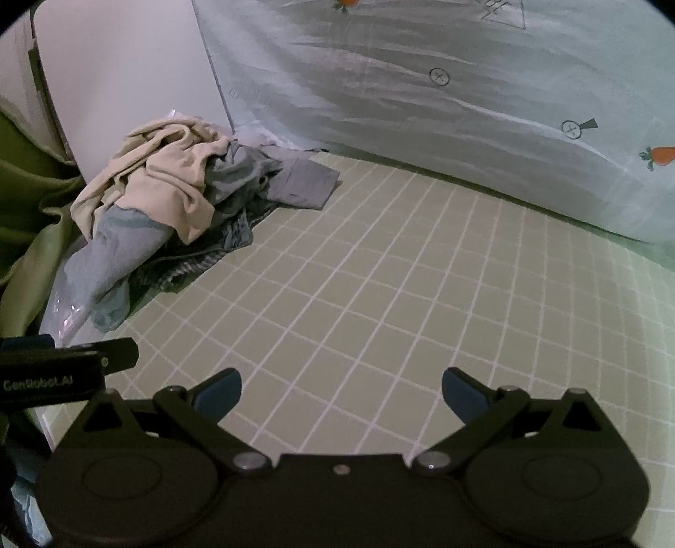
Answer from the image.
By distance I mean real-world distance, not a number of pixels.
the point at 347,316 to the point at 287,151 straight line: 19.1 in
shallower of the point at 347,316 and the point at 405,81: the point at 347,316
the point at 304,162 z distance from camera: 19.8 in
